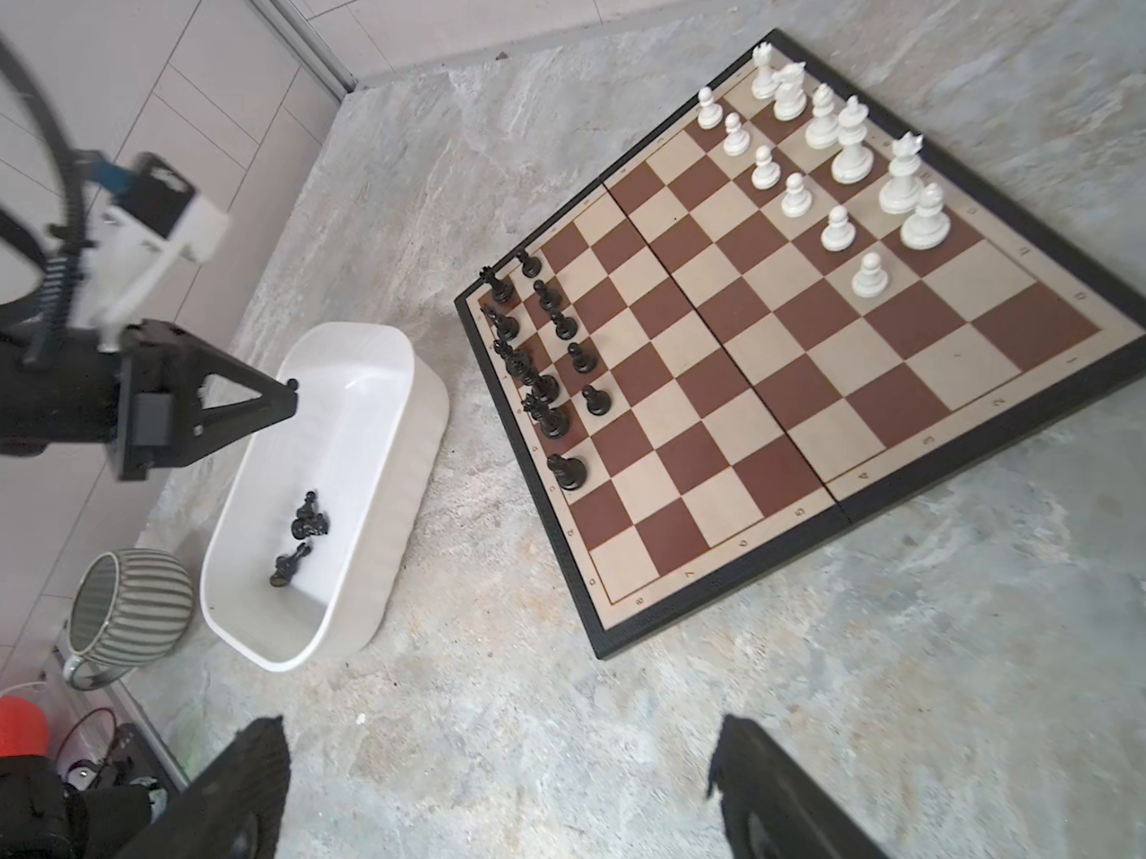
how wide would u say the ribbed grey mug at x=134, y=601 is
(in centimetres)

About 11.0 centimetres.

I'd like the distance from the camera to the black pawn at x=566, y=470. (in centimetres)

Maybe 33.5 centimetres.

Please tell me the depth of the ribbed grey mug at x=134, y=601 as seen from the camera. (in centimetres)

Its depth is about 49.3 centimetres.

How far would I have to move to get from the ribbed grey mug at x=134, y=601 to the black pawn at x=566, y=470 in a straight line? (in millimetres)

It's about 418 millimetres.

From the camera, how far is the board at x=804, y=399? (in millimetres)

293 millimetres or so.

